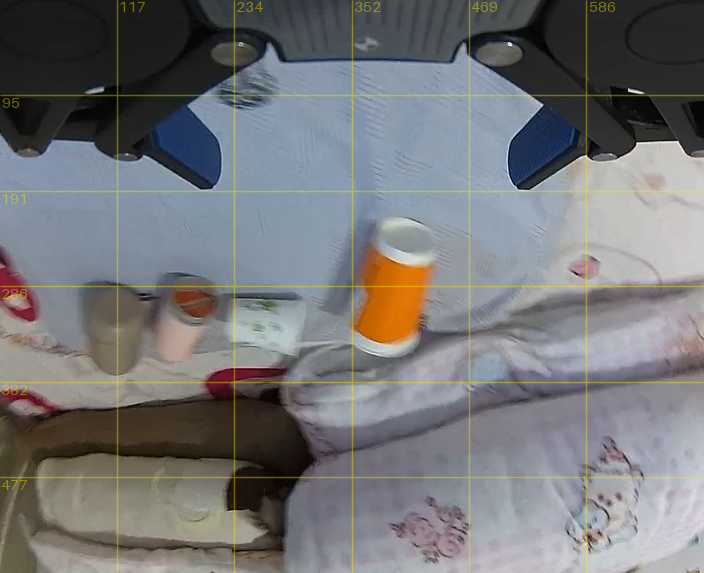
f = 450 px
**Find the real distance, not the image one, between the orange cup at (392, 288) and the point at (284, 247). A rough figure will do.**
12 cm

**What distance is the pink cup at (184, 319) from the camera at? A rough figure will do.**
47 cm

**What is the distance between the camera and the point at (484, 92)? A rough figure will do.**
35 cm

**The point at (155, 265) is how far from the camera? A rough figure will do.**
49 cm

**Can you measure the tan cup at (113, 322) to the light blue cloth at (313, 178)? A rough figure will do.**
28 cm

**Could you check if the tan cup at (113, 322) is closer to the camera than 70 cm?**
yes

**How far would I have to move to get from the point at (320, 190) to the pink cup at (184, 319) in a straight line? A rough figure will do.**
20 cm

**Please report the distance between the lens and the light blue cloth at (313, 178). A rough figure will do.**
41 cm

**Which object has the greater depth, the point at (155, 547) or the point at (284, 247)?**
the point at (155, 547)

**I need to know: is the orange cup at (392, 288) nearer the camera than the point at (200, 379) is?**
yes

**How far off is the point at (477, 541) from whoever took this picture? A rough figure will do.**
43 cm

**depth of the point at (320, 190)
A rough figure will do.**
43 cm

